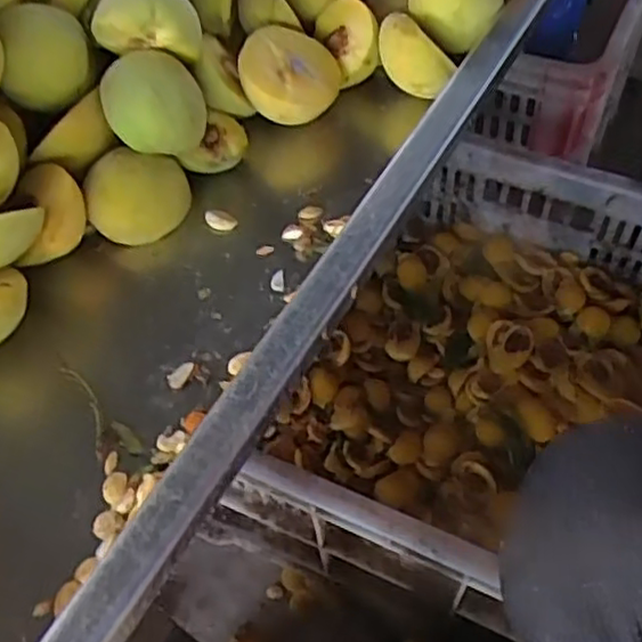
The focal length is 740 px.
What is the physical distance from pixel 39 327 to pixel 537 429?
15.10 inches

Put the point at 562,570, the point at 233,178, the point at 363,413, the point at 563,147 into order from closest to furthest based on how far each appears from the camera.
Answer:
1. the point at 562,570
2. the point at 233,178
3. the point at 363,413
4. the point at 563,147

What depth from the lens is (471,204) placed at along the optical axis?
698mm

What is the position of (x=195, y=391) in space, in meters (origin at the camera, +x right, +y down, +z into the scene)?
(-0.064, 0.036, 0.383)

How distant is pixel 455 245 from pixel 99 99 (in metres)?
0.373

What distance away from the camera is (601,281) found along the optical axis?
2.178ft

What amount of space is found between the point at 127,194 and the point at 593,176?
0.395 meters

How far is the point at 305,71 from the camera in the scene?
476 mm

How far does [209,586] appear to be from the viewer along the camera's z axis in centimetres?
72.4

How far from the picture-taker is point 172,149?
446 millimetres

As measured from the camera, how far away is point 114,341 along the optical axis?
42.6 centimetres

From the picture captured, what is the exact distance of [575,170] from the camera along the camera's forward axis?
62.1 centimetres

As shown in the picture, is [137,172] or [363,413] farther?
[363,413]

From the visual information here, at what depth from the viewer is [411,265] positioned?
27.39 inches

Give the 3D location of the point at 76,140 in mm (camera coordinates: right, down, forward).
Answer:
(-144, -106, 442)

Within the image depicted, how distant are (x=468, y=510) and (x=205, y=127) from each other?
0.351 m

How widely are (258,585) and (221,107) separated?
1.516 ft

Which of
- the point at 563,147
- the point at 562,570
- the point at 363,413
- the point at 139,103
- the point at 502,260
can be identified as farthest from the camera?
the point at 563,147

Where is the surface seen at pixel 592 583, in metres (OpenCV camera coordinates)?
(0.104, 0.101, 0.279)

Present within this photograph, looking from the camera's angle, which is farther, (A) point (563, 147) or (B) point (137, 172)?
(A) point (563, 147)

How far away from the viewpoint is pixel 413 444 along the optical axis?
2.046ft

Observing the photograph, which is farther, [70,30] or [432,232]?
[432,232]

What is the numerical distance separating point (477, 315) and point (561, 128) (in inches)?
8.94
